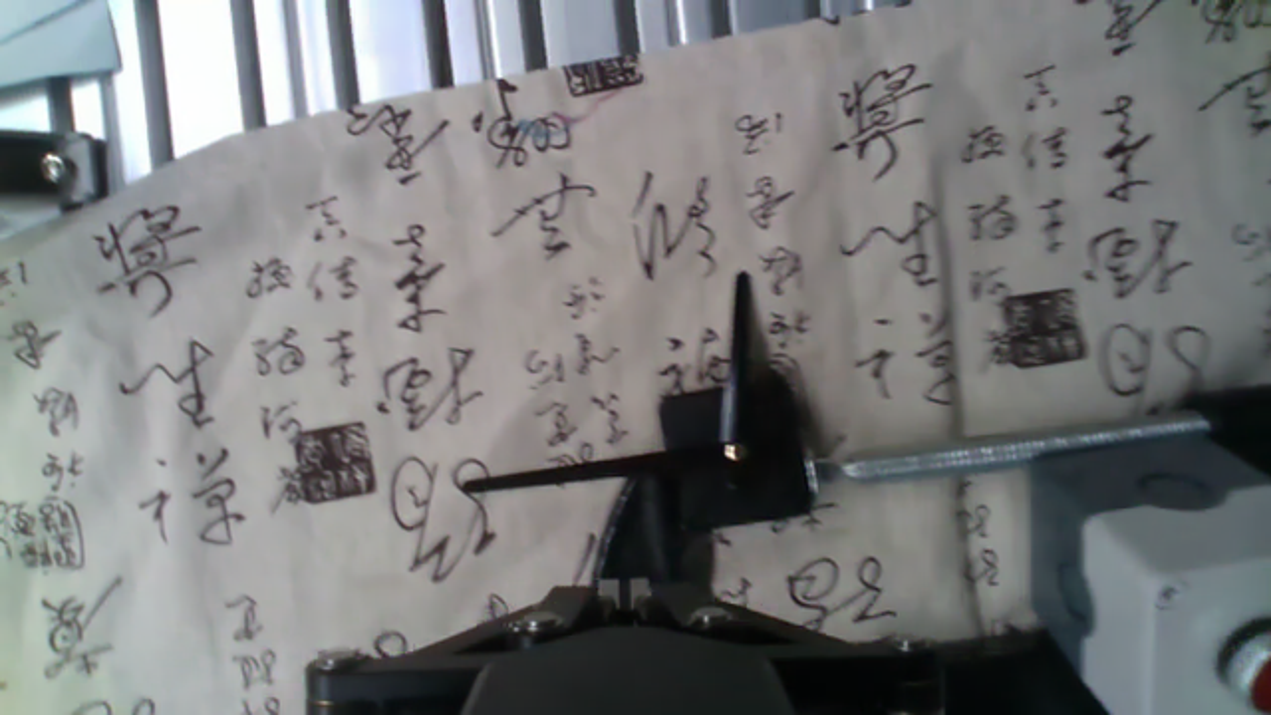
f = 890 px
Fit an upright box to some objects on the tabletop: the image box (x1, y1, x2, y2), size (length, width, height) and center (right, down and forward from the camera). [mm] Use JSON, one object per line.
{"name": "black clock mechanism", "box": [463, 272, 816, 584], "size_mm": [134, 86, 30], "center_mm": [16, 44, 356]}

